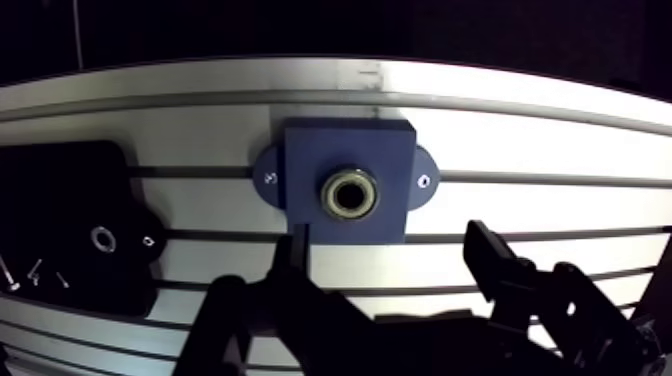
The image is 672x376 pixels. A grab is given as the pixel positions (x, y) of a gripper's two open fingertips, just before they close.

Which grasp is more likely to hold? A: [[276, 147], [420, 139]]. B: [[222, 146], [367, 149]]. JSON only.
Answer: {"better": "A", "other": "finger_hits_object"}

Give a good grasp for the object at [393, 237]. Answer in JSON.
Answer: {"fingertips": [[275, 176], [416, 178]]}

